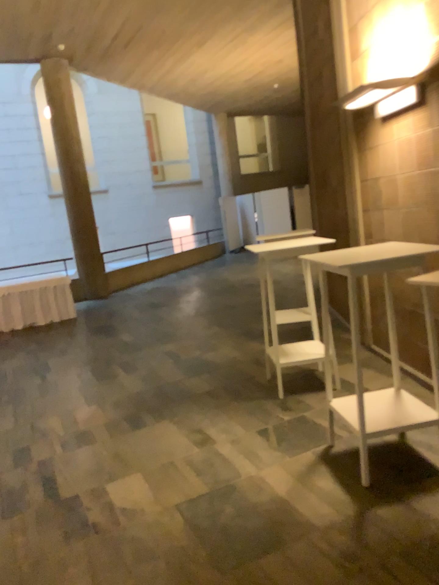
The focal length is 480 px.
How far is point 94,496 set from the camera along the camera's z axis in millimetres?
2709

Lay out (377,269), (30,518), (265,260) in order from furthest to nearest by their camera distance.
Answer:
(265,260), (30,518), (377,269)

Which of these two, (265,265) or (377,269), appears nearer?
(377,269)

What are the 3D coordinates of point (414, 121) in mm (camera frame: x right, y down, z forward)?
(1331, -1125, 3303)

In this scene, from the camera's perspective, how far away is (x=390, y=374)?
9.10 ft

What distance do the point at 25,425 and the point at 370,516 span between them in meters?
2.73

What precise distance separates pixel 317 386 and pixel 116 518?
200cm

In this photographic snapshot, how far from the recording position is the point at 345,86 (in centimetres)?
445

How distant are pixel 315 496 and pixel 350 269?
116 cm

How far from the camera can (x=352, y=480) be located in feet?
8.38

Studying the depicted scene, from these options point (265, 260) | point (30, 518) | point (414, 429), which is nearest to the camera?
point (30, 518)

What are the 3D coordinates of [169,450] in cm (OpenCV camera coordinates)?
(-32, 106, 313)

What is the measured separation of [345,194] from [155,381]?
2.67m

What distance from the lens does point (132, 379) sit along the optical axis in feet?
14.9

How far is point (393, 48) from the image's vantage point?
342cm

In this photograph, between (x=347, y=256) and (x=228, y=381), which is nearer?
(x=347, y=256)

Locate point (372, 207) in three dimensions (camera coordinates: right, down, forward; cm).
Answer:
(133, -67, 418)

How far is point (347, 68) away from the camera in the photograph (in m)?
4.34

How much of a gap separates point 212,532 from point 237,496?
0.30 meters

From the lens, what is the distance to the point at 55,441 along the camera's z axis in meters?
3.47

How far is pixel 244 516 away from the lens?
2.36m

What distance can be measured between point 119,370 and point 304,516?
292cm
